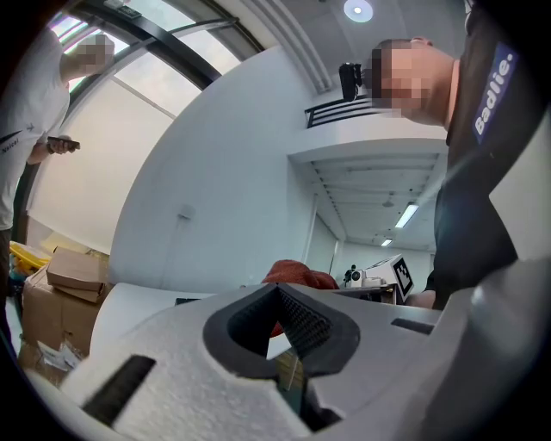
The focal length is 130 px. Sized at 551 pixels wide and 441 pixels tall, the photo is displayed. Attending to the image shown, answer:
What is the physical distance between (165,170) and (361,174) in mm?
2359

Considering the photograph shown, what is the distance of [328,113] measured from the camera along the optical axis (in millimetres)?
1728

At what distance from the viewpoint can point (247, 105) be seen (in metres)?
1.004

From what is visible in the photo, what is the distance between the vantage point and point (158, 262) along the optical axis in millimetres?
591

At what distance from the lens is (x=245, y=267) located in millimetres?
1146

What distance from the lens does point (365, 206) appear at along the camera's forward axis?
261.6cm

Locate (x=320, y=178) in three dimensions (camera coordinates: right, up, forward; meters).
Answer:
(0.806, 0.742, 2.235)

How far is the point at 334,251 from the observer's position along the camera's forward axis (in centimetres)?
495.7

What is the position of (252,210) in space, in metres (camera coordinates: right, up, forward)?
(-0.217, 0.082, 1.180)

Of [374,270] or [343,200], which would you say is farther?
[343,200]

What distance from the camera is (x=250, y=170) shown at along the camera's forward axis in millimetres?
1132

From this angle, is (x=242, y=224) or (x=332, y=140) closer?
(x=242, y=224)

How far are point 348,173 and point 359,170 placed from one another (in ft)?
0.617

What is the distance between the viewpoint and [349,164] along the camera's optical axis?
168.7 centimetres

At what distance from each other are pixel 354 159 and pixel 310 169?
2.193 ft

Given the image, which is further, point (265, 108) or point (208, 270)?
point (265, 108)

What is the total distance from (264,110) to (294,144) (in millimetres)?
585

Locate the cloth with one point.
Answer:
(297,276)
